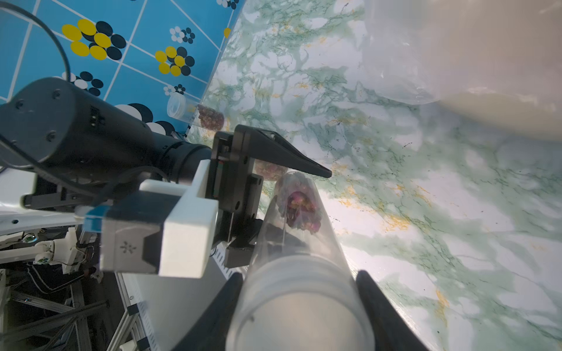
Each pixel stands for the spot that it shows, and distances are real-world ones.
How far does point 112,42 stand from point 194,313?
0.64 metres

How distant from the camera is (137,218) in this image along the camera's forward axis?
8.7 centimetres

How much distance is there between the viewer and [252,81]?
48.2cm

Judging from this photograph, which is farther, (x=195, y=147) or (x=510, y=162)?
(x=510, y=162)

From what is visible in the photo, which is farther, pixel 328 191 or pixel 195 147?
pixel 328 191

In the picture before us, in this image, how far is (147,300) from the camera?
0.59 metres

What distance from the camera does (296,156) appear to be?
178 mm

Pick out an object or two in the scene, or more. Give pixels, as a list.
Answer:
- jar [299, 243]

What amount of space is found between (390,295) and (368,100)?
288 mm

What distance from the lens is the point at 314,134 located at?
0.38m

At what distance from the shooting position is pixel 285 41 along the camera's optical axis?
444 millimetres

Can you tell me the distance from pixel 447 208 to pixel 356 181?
125 millimetres

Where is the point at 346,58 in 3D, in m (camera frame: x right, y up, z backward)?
(0.101, 0.197, -0.366)

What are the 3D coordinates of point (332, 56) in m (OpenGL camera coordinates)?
(0.078, 0.208, -0.380)

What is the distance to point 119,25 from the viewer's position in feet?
1.49

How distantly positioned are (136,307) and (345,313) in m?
0.83

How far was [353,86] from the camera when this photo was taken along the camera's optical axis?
1.155ft

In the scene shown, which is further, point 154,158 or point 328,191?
point 328,191
